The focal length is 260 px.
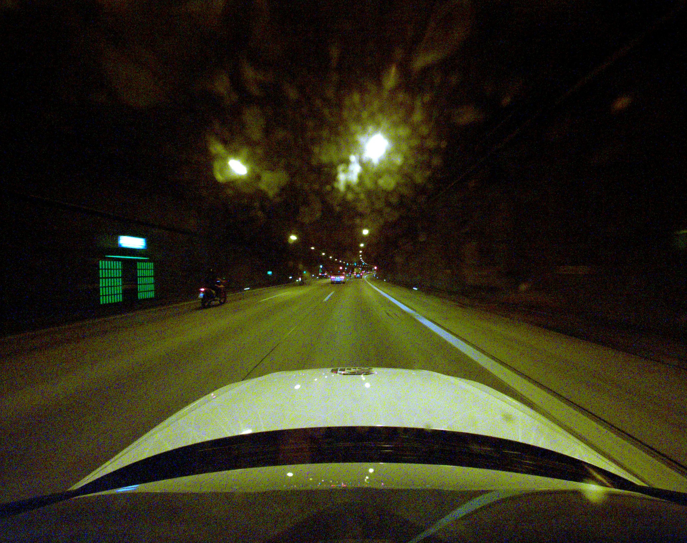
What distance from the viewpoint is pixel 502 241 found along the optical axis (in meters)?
9.66

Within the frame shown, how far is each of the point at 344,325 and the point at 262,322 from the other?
2.56m

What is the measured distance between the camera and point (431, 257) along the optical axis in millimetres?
18971

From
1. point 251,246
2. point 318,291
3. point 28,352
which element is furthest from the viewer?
point 251,246

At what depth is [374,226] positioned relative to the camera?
2149cm

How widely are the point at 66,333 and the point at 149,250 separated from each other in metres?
7.13

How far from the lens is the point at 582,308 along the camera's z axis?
6610mm

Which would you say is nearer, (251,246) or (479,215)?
(479,215)

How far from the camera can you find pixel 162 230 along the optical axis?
14.0 m

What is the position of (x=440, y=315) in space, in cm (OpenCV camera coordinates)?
(306, 149, 854)

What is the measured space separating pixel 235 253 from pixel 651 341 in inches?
940

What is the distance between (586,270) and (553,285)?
1.18m

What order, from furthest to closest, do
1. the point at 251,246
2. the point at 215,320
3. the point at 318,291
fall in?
the point at 251,246 > the point at 318,291 > the point at 215,320

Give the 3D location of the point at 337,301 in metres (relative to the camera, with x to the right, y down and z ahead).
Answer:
(-0.58, 1.60, 13.32)

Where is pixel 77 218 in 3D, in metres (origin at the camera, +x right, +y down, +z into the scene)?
(-10.17, -1.91, 9.66)

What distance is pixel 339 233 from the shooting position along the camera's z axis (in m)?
24.2

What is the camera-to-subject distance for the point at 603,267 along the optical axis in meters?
6.01

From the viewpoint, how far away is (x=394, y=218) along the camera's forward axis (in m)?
21.4

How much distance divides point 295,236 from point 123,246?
13.3 m

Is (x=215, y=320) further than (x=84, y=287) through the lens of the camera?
No

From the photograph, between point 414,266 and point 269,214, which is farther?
point 414,266

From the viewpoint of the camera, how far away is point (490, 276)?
10.9m

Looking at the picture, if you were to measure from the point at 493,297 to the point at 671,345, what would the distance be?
20.7ft
